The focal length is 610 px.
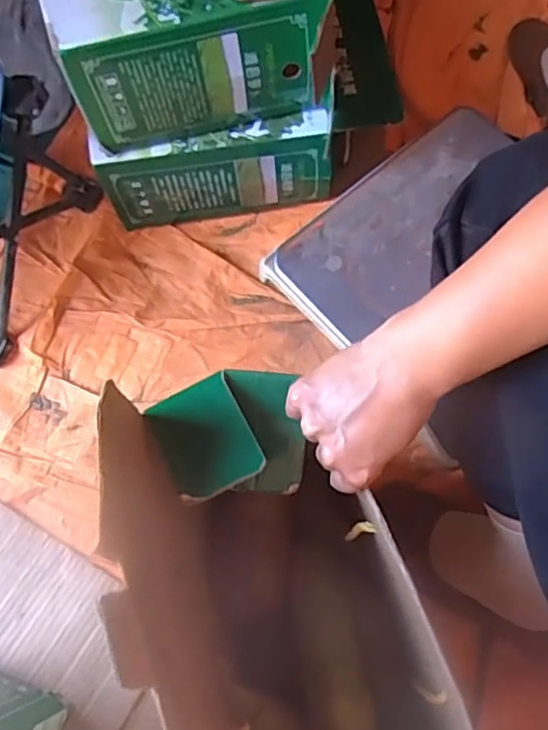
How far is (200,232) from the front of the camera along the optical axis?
0.819 metres

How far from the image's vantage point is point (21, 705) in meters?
0.570

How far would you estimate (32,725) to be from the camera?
0.553 meters

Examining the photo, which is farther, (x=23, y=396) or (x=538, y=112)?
(x=538, y=112)

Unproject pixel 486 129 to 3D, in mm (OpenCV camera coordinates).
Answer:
(261, -287, 742)

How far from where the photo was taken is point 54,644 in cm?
66.4

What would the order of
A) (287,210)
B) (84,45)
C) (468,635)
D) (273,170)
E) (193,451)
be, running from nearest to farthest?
(193,451)
(84,45)
(468,635)
(273,170)
(287,210)

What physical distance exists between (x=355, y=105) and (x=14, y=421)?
546 millimetres

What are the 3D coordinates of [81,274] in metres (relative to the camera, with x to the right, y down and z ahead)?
(-0.238, -0.113, 0.792)

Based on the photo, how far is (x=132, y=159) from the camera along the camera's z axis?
0.702 metres

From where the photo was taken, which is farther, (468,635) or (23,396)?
(23,396)

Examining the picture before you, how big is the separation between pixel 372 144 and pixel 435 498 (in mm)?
466

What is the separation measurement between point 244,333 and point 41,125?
419mm

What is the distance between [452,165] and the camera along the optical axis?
0.726 m

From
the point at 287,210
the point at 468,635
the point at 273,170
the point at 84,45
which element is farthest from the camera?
the point at 287,210

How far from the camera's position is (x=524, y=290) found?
295 millimetres

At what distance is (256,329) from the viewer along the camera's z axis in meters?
0.763

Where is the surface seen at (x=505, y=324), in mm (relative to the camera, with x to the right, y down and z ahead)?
(120, -21, 310)

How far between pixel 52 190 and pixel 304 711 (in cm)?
70.1

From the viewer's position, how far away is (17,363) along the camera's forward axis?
0.770m

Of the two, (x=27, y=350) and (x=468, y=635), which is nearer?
(x=468, y=635)

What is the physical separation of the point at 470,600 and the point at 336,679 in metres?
0.179

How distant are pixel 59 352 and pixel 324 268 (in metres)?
0.342
